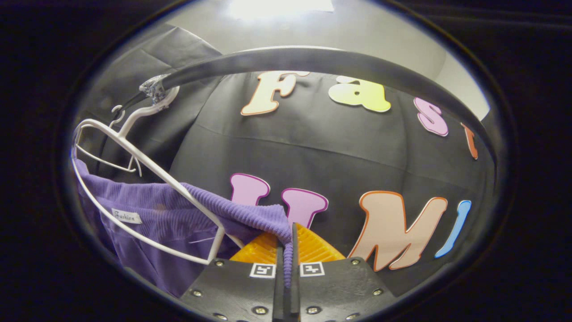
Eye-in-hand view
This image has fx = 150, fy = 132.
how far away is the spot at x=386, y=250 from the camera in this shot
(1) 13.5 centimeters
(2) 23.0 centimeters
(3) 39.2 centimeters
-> 2
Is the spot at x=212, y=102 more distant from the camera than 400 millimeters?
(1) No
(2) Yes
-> 2
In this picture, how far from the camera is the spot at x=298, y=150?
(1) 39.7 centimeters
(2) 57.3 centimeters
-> 1
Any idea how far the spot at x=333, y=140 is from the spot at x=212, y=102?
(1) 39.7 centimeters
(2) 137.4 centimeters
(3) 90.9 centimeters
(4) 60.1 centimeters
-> 4
